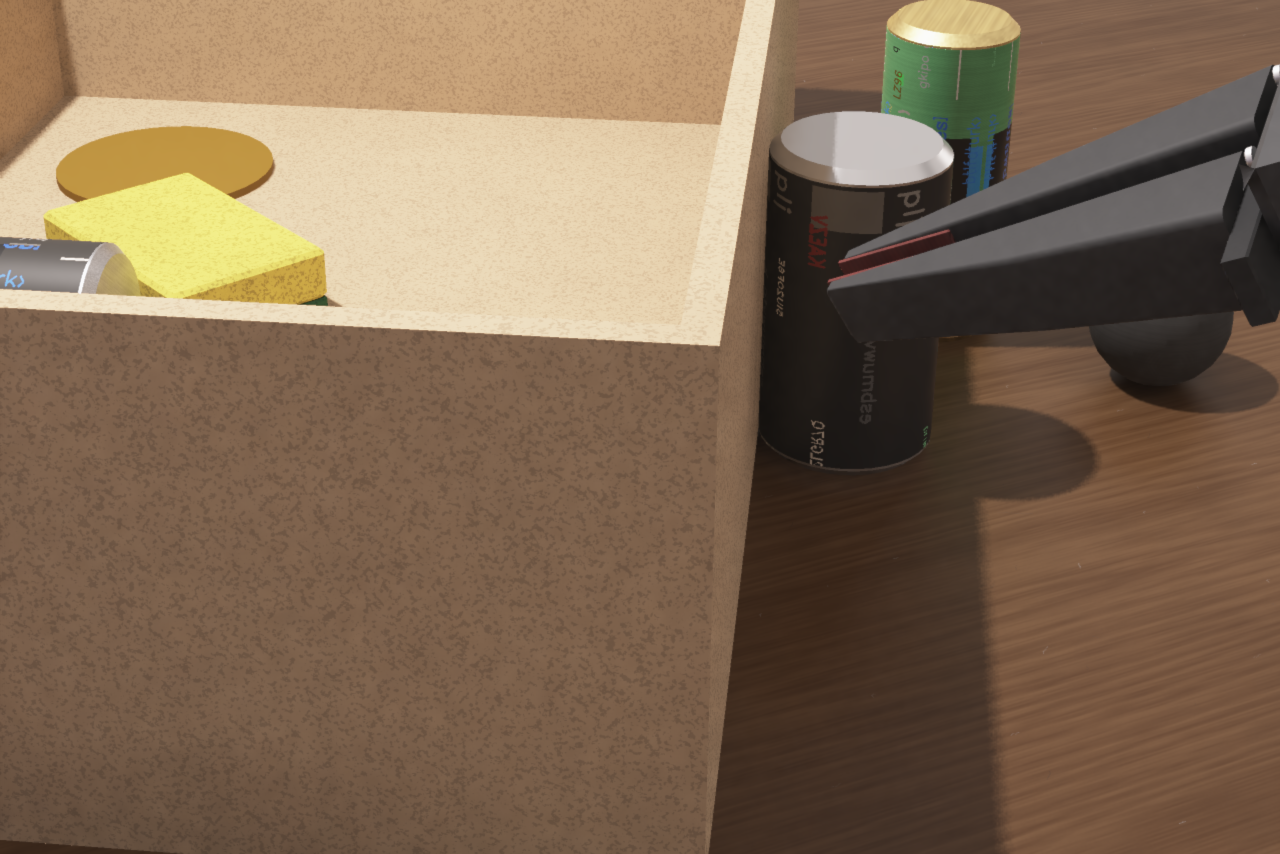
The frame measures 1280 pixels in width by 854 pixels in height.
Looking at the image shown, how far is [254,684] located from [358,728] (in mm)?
30

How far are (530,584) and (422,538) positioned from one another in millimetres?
30

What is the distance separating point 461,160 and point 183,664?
528 mm

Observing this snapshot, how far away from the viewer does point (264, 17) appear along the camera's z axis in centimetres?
110.4

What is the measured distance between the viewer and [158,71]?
3.689ft

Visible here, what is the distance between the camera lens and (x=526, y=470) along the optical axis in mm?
530

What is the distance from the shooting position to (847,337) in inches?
29.98

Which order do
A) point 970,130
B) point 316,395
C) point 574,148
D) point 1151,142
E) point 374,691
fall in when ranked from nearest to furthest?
point 1151,142, point 316,395, point 374,691, point 970,130, point 574,148

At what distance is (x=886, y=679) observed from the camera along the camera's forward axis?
2.229ft

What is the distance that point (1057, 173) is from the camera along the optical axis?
1.618ft

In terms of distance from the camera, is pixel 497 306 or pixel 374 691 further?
pixel 497 306

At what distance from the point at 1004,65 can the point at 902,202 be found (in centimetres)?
12.8

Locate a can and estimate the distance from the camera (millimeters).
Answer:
(804, 338), 768 millimeters

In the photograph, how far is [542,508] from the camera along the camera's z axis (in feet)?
1.75

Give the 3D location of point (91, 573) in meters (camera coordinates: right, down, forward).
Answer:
(-0.144, 0.039, 0.559)

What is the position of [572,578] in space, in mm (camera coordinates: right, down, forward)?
(-17, 39, 544)

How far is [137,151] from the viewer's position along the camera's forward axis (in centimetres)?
105.6

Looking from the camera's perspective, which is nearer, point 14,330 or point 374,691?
point 14,330

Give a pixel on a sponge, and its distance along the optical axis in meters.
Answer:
[197, 244], 0.897 meters
